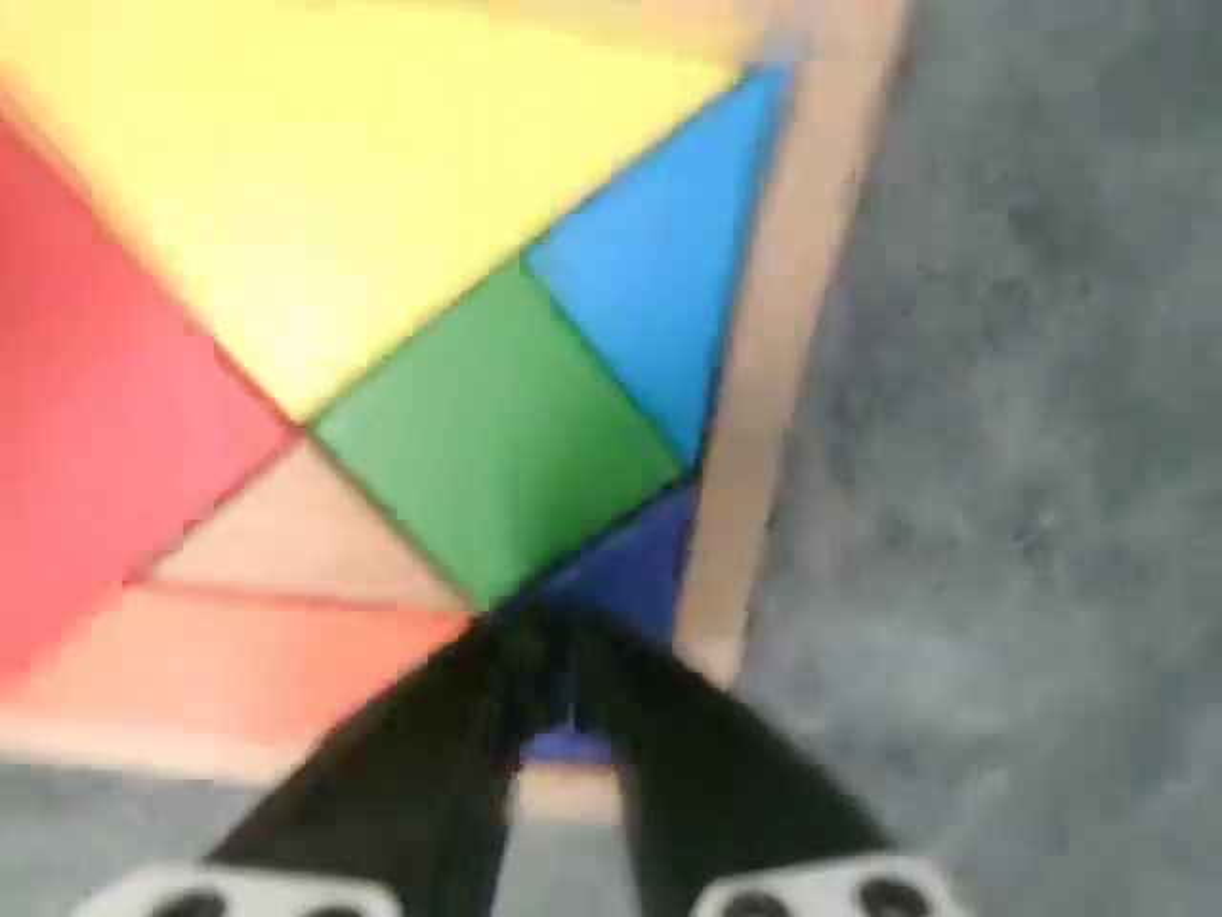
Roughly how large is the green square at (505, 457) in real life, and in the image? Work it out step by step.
Actual span ≈ 3.4 cm
Edge pixels: (412, 339), (576, 547)
Span in the image = sqrt((576 - 412)^2 + (547 - 339)^2) = 265 px
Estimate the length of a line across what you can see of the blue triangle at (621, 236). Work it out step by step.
Actual span ≈ 2.1 cm
Edge pixels: (557, 221), (739, 266)
Span in the image = sqrt((739 - 557)^2 + (266 - 221)^2) = 187 px
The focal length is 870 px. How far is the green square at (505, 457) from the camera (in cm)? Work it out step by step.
Distance from the camera = focal length * actual span / span in the image = 870 * 3.4 / 265 = 11.2 cm
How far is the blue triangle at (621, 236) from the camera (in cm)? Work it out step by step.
Distance from the camera = focal length * actual span / span in the image = 870 * 2.1 / 187 = 9.8 cm
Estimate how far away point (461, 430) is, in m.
0.106
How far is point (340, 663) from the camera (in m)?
0.124
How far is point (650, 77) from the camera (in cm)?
8.9
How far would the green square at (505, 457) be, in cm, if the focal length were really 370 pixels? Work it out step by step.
Distance from the camera = focal length * actual span / span in the image = 370 * 3.4 / 265 = 4.7 cm
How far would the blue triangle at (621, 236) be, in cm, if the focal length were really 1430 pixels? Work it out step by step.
Distance from the camera = focal length * actual span / span in the image = 1430 * 2.1 / 187 = 16.1 cm
